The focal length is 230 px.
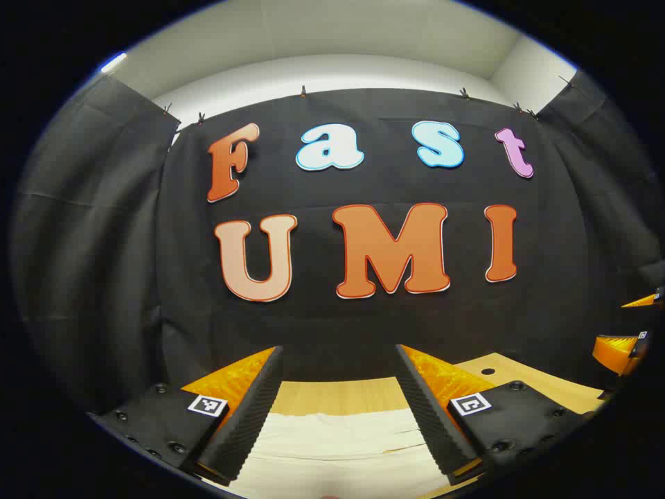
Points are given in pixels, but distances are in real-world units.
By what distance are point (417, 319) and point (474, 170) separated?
0.656 metres

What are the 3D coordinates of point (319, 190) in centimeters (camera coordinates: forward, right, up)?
(72.9, -4.4, 22.6)

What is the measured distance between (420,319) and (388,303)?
0.138 m

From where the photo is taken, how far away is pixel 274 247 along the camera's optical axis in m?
0.728

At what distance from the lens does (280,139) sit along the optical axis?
2.482 ft

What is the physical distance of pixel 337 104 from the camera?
73.4 cm

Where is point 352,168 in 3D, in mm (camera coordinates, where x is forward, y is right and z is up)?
(726, 70, 324)

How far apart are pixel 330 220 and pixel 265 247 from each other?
0.247 m

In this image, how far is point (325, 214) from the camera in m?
0.725

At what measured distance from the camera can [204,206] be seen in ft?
2.493

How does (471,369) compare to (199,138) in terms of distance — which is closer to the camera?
(471,369)

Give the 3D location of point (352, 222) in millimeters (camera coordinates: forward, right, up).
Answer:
(704, 63, 100)

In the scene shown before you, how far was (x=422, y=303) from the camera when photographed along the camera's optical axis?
69.8 cm

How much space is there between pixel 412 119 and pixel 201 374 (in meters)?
1.456

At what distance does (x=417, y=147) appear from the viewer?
0.698 m

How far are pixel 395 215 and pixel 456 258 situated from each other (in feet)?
0.884

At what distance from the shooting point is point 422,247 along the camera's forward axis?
0.687 meters

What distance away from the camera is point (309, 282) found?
0.721 m

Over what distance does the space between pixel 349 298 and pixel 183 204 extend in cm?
78.3

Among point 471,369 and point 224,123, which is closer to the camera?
point 471,369
